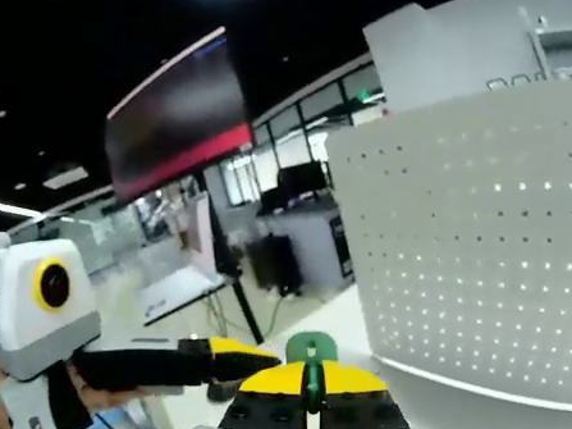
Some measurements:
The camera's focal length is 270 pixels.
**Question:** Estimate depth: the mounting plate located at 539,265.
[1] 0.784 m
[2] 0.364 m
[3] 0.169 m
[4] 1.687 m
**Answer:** 3

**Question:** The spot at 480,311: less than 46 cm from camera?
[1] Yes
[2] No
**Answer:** 1

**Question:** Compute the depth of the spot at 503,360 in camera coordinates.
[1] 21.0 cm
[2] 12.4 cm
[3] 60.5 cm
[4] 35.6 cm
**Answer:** 1

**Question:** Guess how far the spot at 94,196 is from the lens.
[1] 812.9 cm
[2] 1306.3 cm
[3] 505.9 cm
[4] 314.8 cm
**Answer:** 3

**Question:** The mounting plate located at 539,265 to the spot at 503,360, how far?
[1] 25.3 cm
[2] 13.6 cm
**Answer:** 2

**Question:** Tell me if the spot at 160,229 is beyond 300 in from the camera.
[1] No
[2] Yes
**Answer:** 1

